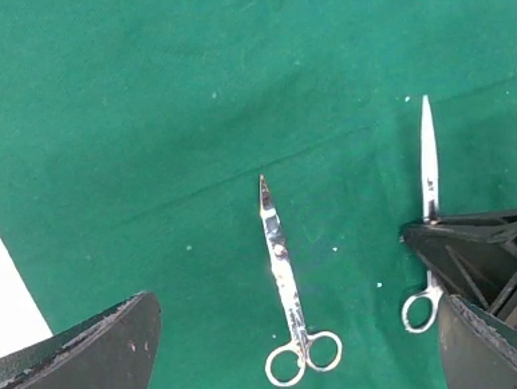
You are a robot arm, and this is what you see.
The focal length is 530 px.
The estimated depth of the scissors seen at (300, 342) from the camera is 0.341 metres.
